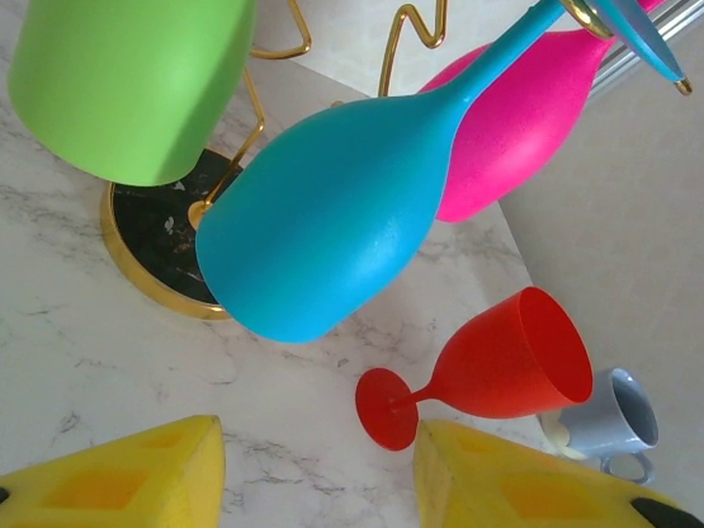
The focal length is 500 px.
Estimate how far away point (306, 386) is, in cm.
40.3
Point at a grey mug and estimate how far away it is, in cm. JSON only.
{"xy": [613, 424], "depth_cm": 51.2}
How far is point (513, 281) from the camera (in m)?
0.71
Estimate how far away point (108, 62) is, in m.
0.17
